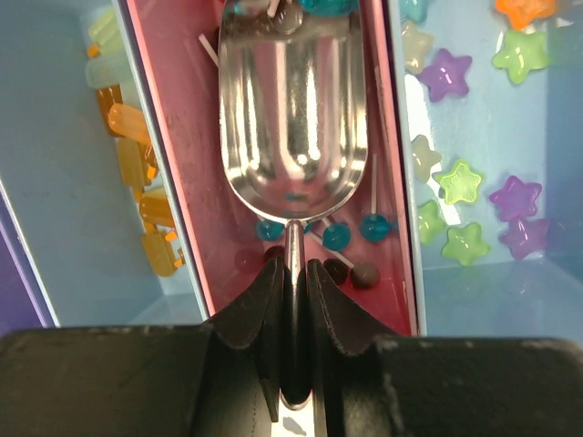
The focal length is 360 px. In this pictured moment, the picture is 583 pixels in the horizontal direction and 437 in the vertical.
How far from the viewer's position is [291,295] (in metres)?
0.121

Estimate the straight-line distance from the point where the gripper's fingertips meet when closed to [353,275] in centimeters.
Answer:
4.0

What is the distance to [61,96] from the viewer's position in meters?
0.169

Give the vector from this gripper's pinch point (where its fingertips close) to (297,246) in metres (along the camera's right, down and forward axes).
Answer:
(0.001, -0.010, -0.019)

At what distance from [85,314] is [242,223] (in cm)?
8.8

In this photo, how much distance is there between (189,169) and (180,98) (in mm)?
26

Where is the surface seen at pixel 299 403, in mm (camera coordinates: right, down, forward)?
(0, 53, 105)

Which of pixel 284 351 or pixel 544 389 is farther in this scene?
pixel 284 351

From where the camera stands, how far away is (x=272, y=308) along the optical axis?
95mm

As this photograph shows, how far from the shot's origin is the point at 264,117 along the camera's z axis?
0.137m

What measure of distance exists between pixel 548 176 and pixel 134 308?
0.728 feet

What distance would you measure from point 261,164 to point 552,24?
0.430 feet

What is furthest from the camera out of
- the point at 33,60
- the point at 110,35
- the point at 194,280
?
the point at 110,35

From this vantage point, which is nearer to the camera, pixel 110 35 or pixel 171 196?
pixel 171 196

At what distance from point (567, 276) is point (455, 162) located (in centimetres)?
7.4

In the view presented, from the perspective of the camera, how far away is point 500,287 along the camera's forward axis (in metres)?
0.180

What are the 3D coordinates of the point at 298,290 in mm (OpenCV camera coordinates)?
(0, 23, 122)

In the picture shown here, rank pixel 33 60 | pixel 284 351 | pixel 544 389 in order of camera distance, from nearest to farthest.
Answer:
pixel 544 389, pixel 284 351, pixel 33 60

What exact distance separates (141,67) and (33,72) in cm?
8.1

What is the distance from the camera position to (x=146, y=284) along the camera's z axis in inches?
8.33

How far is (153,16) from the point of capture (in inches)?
4.75

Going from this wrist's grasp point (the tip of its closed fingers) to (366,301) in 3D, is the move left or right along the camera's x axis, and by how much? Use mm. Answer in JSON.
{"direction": "right", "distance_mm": 34}

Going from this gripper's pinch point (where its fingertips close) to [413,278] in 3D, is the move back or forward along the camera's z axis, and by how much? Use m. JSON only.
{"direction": "back", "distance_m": 0.032}

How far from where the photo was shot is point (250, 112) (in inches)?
5.41

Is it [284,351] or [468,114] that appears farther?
[468,114]

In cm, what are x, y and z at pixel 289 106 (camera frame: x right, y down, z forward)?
(-0.4, -4.5, 13.6)

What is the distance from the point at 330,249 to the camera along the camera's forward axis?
17.4 centimetres
